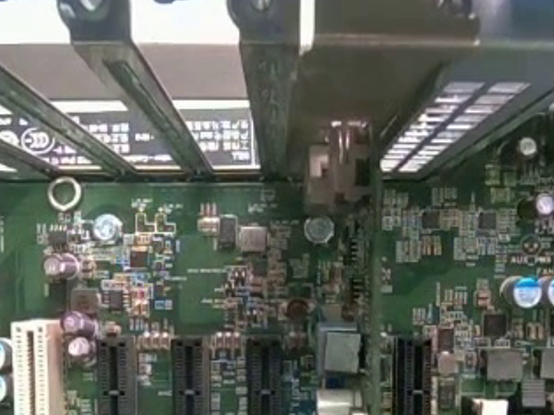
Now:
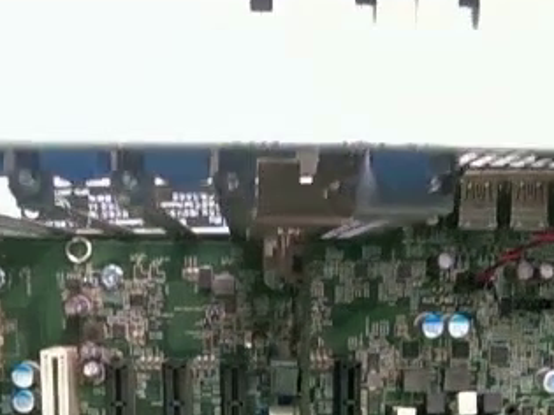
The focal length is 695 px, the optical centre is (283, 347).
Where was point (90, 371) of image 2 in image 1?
[78, 350]
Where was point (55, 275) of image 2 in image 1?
[35, 226]
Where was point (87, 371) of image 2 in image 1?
[73, 350]
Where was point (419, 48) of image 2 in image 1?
out of view
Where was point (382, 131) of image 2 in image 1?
out of view
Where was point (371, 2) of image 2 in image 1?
out of view
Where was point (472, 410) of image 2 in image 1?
out of view
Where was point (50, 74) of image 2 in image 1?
out of view
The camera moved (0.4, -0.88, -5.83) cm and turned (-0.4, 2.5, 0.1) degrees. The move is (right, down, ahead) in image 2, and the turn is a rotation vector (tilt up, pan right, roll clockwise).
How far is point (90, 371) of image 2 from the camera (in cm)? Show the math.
In image 1: (78, 350)
Lens distortion: small
With the camera's turn undone = (78, 350) rotated by (0.4, -2.5, -0.1) degrees = (45, 346)
Parallax in x = 45 - 90 = -45 px
Pixels from centre = 45 - 283 = -238 px
Depth = (focal length × move right - pixels from centre × move ahead) / parallax = (695 × 0.4 - (-238) × (-5.83)) / (-45) = (278 - 1387.54) / (-45) = -1109.54 / (-45) = 24.7 cm
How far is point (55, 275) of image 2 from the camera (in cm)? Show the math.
In image 1: (35, 226)
Lens distortion: small
With the camera's turn undone = (35, 226) rotated by (0.4, -2.5, -0.1) degrees = (0, 219)
Parallax in y = 219 - 275 = -56 px
Pixels from centre = 219 - 347 = -128 px
Depth = (focal length × move down - pixels from centre × move ahead) / parallax = (695 × (-0.88) - (-128) × (-5.83)) / (-56) = (-611.6 - 746.24) / (-56) = -1357.84 / (-56) = 24.2 cm
